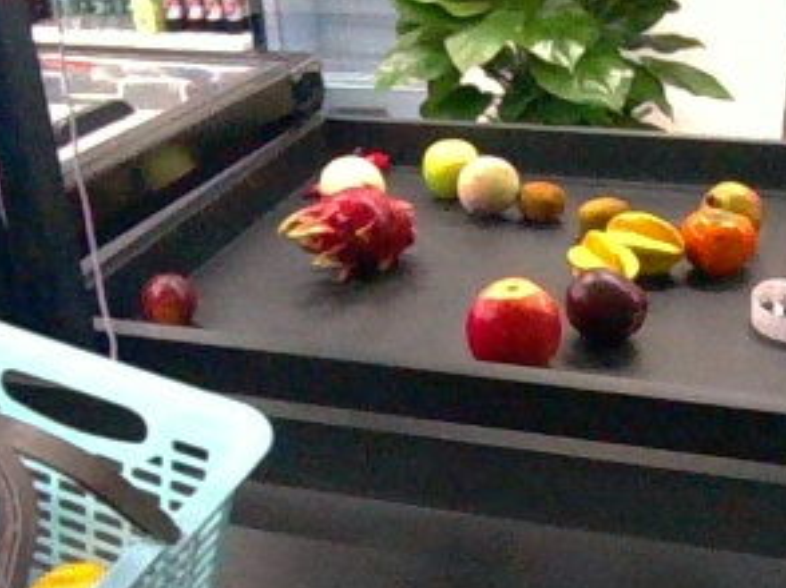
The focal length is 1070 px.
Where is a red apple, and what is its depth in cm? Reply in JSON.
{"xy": [511, 316], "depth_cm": 103.3}
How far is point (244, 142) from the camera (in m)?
1.49
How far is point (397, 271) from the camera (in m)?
1.26
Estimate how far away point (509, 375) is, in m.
0.91
